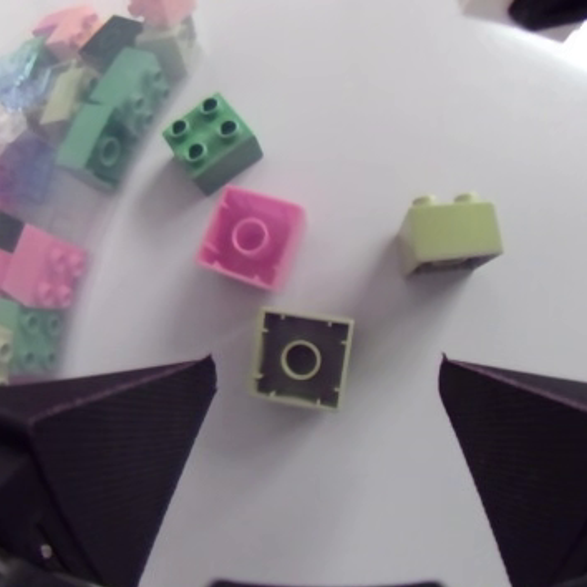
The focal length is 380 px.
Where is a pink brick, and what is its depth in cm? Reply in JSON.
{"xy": [251, 236], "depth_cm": 13.6}
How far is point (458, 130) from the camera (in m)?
0.159
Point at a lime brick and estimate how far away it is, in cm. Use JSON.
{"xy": [453, 234], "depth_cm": 11.9}
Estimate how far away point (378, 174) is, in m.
0.156
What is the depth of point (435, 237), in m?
0.119
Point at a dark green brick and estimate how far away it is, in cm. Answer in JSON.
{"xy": [211, 136], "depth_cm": 14.2}
